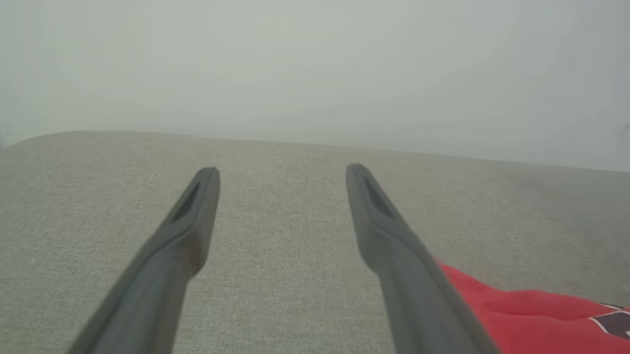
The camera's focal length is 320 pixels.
Q1. how far is it the surface at (456, 55) to the surface at (182, 347)
[cm]
A1. roughly 62.0 centimeters

Q2. Is the surface at (10, 319) nearer the camera than the surface at (108, 147) is? Answer yes or no.
A2. yes

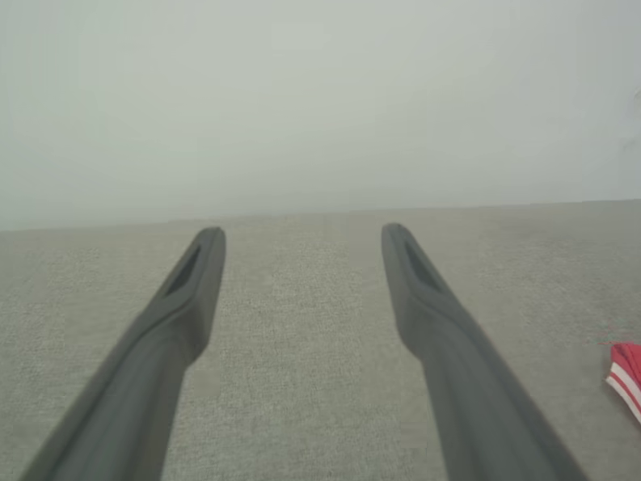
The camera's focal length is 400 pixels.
Q3. how far is it the surface at (208, 158) to the surface at (514, 52)
[cm]
A3. roughly 48.5 centimeters

Q4. Is the surface at (249, 415) nearer the camera than the surface at (459, 259) is? Answer yes or no.
A4. yes

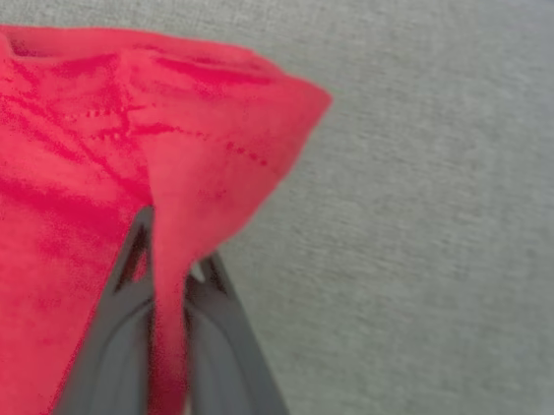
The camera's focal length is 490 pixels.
Q5. how far is it the surface at (8, 128) to the surface at (415, 391)
[cm]
A5. roughly 16.9 centimeters

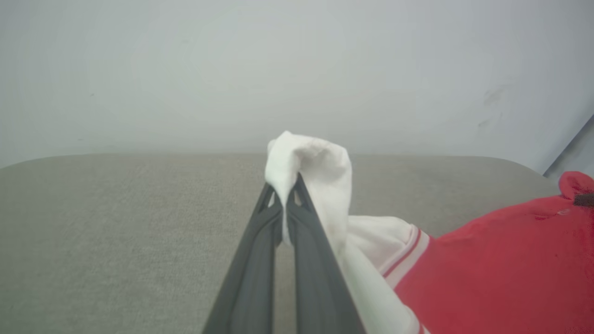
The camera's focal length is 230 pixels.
Q6. how far is it the surface at (222, 127) to the surface at (206, 204)
[cm]
A6. roughly 30.4 centimeters

